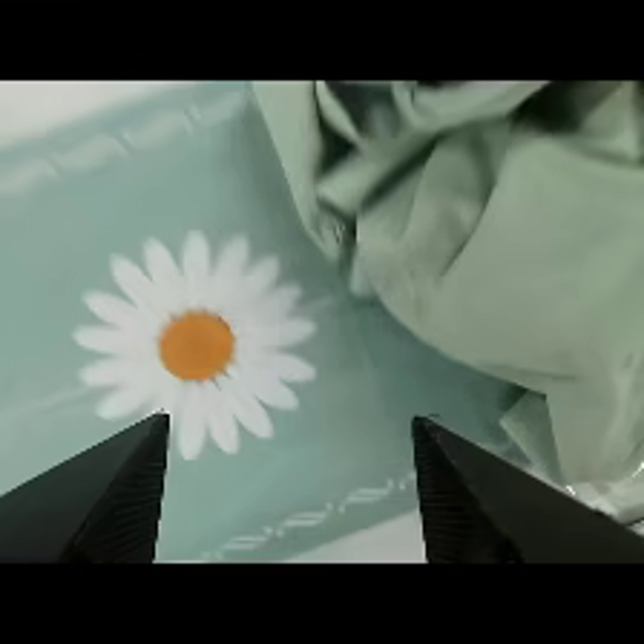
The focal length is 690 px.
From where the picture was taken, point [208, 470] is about 365 mm away.
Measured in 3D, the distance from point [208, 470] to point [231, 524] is 33 mm.
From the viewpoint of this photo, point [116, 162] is 342 mm away.
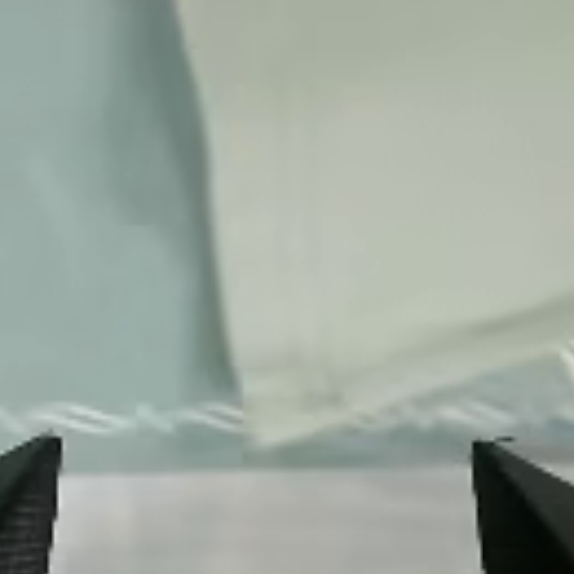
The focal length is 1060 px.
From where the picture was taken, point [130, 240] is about 255 mm away.
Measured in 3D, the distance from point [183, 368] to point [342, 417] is 50 mm.
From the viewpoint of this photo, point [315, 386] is 290 mm away.
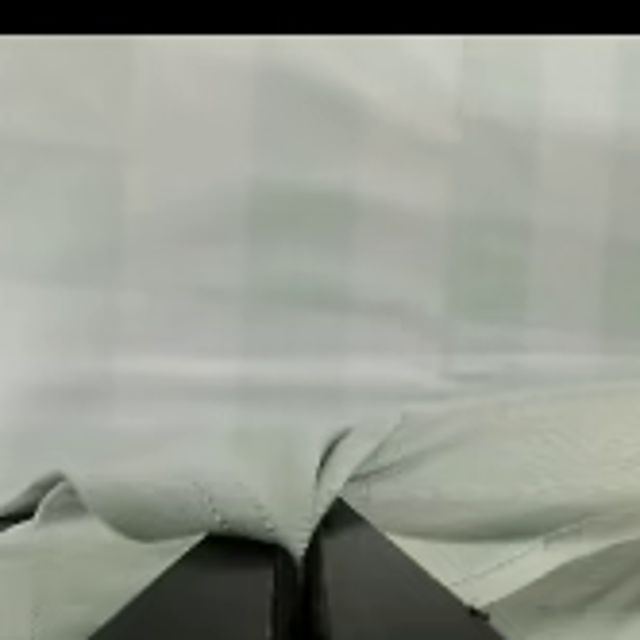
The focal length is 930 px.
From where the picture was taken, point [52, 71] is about 256 mm away.
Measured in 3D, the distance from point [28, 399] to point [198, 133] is 92 mm.
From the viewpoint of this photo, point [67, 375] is 256 mm away.
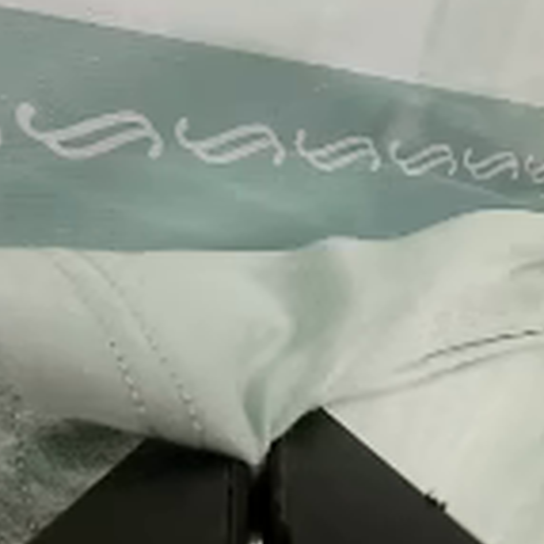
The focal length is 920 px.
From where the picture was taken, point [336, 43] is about 200 mm away.
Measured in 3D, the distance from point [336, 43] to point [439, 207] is 71 mm.
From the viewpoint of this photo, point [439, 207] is 254 mm away.
